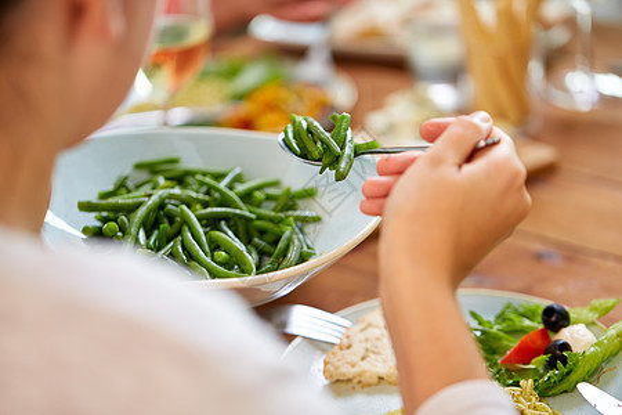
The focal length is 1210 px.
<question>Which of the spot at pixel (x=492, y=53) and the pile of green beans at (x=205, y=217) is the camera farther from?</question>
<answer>The spot at pixel (x=492, y=53).</answer>
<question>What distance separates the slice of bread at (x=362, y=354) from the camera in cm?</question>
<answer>88.5 centimeters.</answer>
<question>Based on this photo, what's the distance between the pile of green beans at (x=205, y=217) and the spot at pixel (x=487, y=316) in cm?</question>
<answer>23.0 centimeters.</answer>
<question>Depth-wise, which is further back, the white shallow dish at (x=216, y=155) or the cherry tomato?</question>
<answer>The white shallow dish.</answer>
